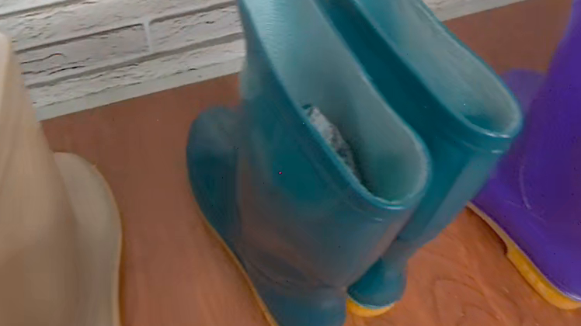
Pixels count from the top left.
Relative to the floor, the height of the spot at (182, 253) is 0.000 m.
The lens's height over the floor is 0.456 m.
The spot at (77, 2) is 0.105 m above the floor.
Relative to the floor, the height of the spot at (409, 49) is 0.262 m.
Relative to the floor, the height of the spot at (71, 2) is 0.107 m.
